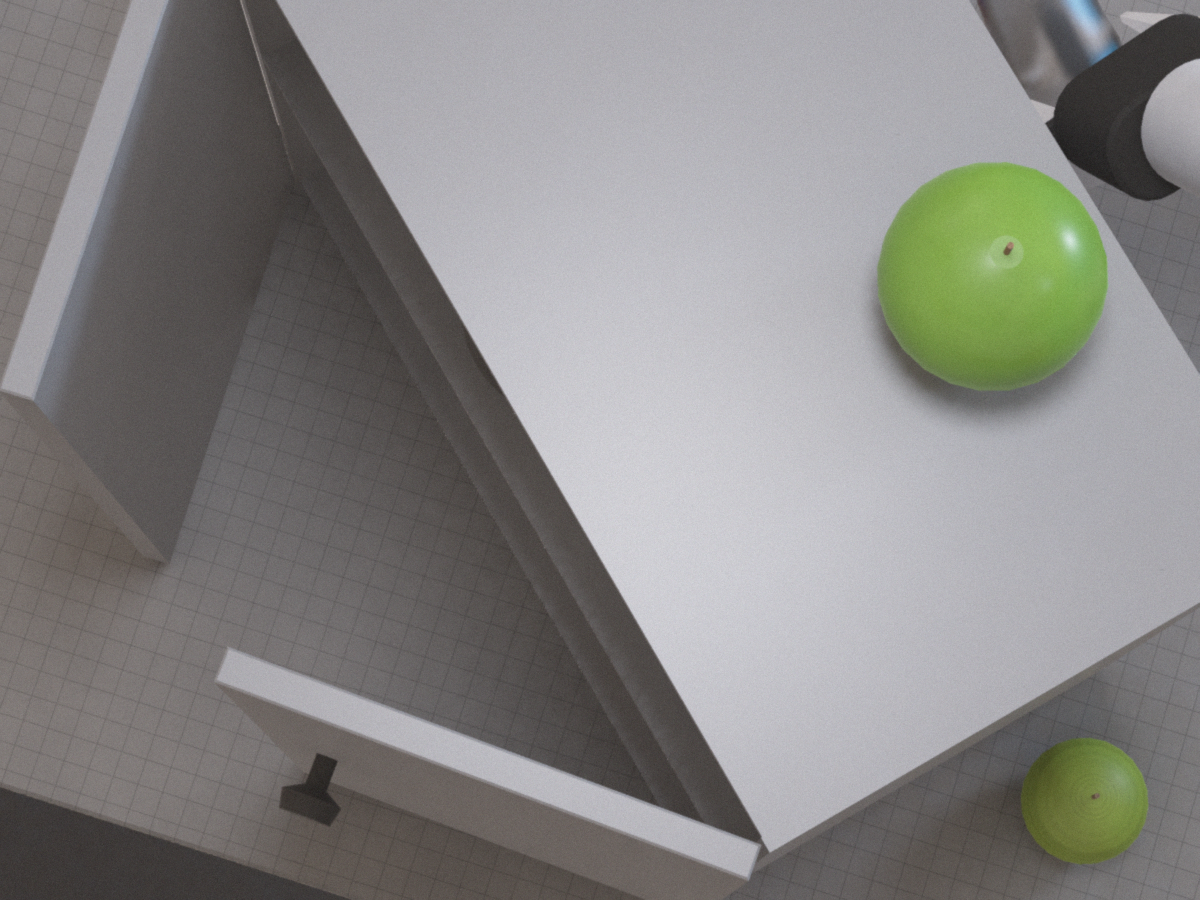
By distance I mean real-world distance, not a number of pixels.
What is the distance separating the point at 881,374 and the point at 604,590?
250mm

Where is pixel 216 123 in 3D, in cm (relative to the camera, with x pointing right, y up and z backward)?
(-16.8, 14.3, -143.6)

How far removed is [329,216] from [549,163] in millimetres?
468

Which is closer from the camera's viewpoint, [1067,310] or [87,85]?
[1067,310]

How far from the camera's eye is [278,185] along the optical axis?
65.28 inches

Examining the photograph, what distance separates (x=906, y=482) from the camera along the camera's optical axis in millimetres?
1229

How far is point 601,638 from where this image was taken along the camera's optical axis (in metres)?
1.44

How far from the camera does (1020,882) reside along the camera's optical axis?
165.3cm

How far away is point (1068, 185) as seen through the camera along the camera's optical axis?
1.25 metres

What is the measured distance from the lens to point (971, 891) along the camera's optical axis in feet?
5.42

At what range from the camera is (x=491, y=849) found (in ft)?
5.42

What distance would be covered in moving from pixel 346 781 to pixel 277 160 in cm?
31.0

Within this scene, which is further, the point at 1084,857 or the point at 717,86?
the point at 1084,857

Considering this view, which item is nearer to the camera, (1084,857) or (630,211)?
(630,211)

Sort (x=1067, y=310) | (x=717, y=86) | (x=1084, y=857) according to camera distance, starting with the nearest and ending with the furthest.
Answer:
(x=1067, y=310)
(x=717, y=86)
(x=1084, y=857)

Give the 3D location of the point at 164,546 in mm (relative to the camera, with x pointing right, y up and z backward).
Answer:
(-218, -48, -1638)

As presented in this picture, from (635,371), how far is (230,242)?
0.39 m

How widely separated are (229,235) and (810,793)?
0.49m

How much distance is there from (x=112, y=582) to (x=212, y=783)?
0.378 ft

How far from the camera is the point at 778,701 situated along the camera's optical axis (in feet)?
3.98

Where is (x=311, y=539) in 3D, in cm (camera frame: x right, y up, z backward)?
(-14.8, -4.6, -167.8)

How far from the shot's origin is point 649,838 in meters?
1.21

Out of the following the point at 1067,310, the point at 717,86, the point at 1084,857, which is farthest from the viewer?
the point at 1084,857
